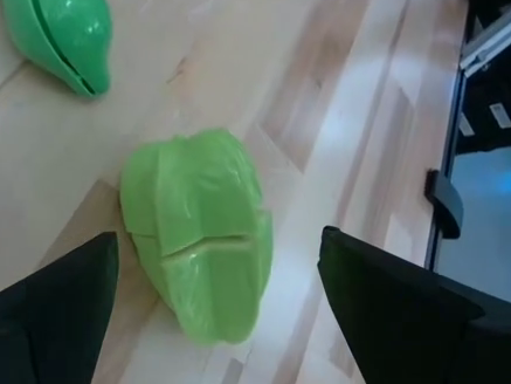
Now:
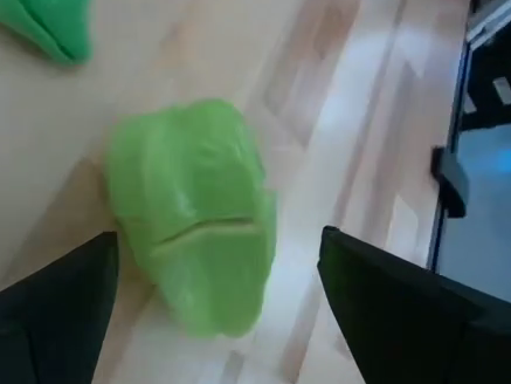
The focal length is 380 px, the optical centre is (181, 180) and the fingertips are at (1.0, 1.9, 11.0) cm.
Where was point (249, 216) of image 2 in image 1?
[247, 234]
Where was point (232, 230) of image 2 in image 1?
[232, 246]
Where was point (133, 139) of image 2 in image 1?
[145, 165]
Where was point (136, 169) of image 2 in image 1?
[147, 190]
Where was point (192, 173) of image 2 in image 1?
[197, 196]
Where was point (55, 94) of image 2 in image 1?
[77, 124]
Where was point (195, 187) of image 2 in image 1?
[200, 208]
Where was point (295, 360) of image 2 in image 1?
[291, 369]
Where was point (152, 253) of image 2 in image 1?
[160, 266]
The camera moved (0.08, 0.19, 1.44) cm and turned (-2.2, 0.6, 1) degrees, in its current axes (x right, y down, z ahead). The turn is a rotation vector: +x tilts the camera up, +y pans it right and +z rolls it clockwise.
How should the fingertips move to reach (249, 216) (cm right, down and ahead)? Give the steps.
Same point in image 1: (247, 234)
Lens distortion: small
Without the rotation = (247, 234) rotated by (2.2, -0.6, -1) degrees = (243, 218)
Disparity in x = 243 - 249 = -6 px, too small to triangulate
Depth by eye ≈ 10.3 cm
Right of the camera = (x - centre x) × depth / focal length = (249 - 181) × 10.3 / 380 = 1.8 cm
Down from the camera = (y - centre y) × depth / focal length = (216 - 180) × 10.3 / 380 = 1.0 cm
Offset = (right, down, depth) - fingertips = (1.8, 1.0, 10.3) - (1.0, 1.9, 11.0) = (0.8, -0.9, -0.7) cm
Is that point where the fingertips would close? maybe
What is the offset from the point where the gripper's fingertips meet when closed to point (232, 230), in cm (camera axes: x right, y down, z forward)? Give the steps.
Same point in image 1: (232, 246)
Lens distortion: small
Without the rotation = (232, 246) rotated by (2.2, -0.6, -1) degrees = (229, 230)
Disparity in x = 229 - 232 = -3 px, too small to triangulate
Depth by eye ≈ 10.2 cm
Right of the camera = (x - centre x) × depth / focal length = (232 - 181) × 10.2 / 380 = 1.4 cm
Down from the camera = (y - centre y) × depth / focal length = (230 - 180) × 10.2 / 380 = 1.3 cm
Offset = (right, down, depth) - fingertips = (1.4, 1.3, 10.2) - (1.0, 1.9, 11.0) = (0.4, -0.6, -0.8) cm
Is that point where the fingertips would close? yes
